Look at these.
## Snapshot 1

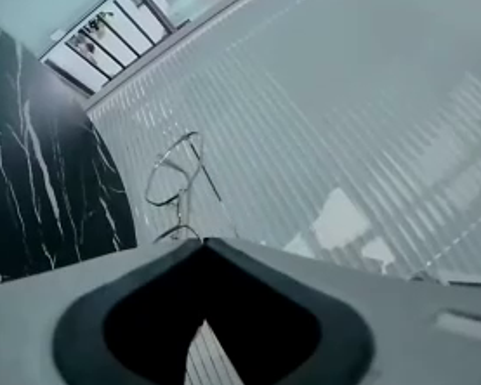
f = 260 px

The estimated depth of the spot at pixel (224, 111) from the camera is 698 mm.
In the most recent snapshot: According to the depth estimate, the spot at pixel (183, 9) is 2030 mm from the camera.
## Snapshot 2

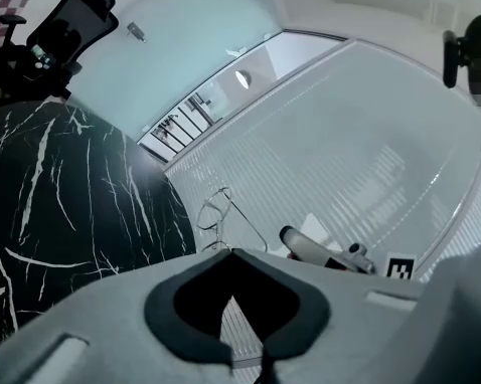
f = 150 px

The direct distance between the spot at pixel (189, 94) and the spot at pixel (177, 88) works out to 157 mm.
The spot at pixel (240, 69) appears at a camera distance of 1994 mm.
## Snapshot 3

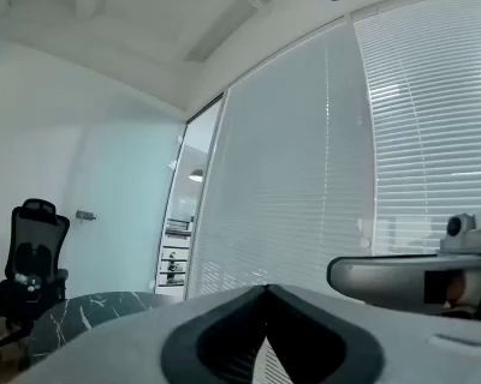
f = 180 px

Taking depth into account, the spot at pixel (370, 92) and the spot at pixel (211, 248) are 1191 mm apart.
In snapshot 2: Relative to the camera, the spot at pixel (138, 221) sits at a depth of 413 mm.
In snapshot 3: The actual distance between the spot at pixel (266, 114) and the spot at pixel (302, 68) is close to 369 mm.
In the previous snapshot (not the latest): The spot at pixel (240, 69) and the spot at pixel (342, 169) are 2403 mm apart.
